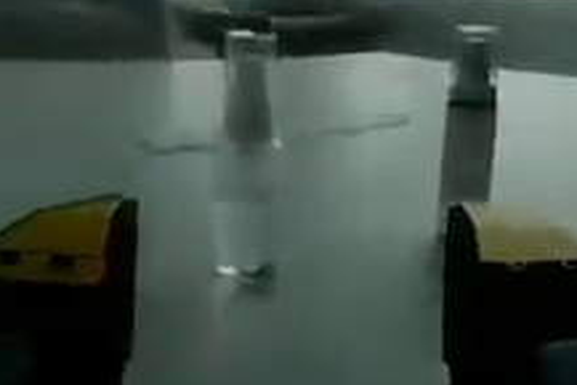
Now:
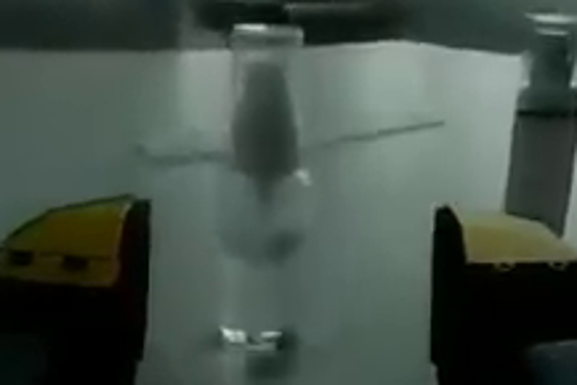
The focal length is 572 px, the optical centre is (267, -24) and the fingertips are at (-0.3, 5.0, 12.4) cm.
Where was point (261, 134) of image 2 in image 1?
[248, 119]
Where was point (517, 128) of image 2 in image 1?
[449, 119]
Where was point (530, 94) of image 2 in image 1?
[457, 88]
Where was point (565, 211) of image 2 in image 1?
[495, 186]
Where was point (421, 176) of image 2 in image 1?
[389, 167]
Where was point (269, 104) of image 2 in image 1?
[254, 94]
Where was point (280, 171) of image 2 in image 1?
[270, 145]
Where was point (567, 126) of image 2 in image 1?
[486, 115]
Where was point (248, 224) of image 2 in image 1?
[240, 202]
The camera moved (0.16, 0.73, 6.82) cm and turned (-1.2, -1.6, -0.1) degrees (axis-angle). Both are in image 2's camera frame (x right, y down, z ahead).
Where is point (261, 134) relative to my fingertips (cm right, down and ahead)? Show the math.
Same point in image 1: (248, 119)
Lens distortion: small
Corrected for the turn = (248, 119) rotated by (1.2, 1.6, 0.1) degrees = (264, 106)
Shift in y = 106 - 134 = -28 px
Pixels from centre = 106 - (-24) = 130 px
Depth = (focal length * move down - pixels from centre * move ahead) / shift = (572 * 0.73 - 130 * 6.82) / (-28) = (417.56 - 886.6) / (-28) = -469.04 / (-28) = 16.8 cm
Right of the camera ≈ -0.2 cm
Down from the camera ≈ 4.8 cm
From the fingertips = (right, down, depth) - fingertips = (-0.2, 4.8, 16.8) - (-0.3, 5.0, 12.4) = (0.1, -0.2, 4.4) cm
Between the fingers? no
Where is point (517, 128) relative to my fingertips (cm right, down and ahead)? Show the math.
Same point in image 1: (449, 119)
Lens distortion: too large to triangulate
Depth ≈ 22.2 cm
Right of the camera ≈ 10.7 cm
Down from the camera ≈ 6.5 cm
From the fingertips = (right, down, depth) - fingertips = (10.7, 6.5, 22.2) - (-0.3, 5.0, 12.4) = (11.0, 1.5, 9.8) cm
Between the fingers? no
